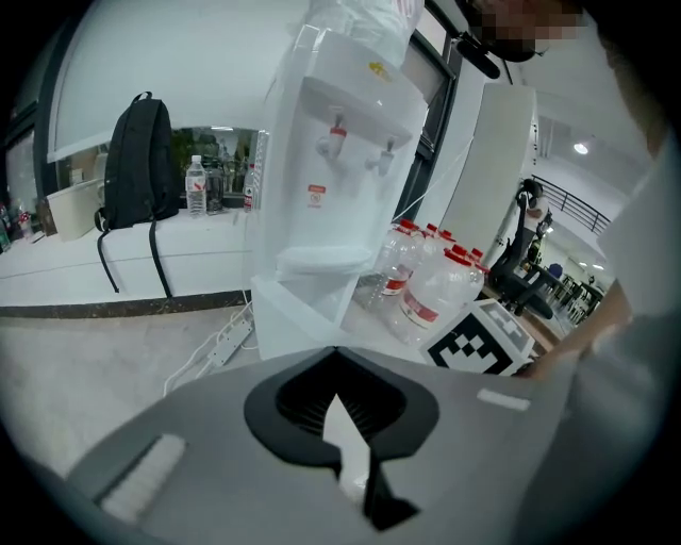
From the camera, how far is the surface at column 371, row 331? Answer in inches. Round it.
30 in

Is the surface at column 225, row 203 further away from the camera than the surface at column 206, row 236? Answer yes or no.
yes

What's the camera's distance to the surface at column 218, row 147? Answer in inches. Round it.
20 in

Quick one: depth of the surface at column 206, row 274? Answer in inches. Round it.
21 in

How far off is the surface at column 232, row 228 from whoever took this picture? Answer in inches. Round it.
20 in

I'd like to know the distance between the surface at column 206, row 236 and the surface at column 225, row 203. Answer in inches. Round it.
11 in

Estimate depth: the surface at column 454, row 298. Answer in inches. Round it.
22 in

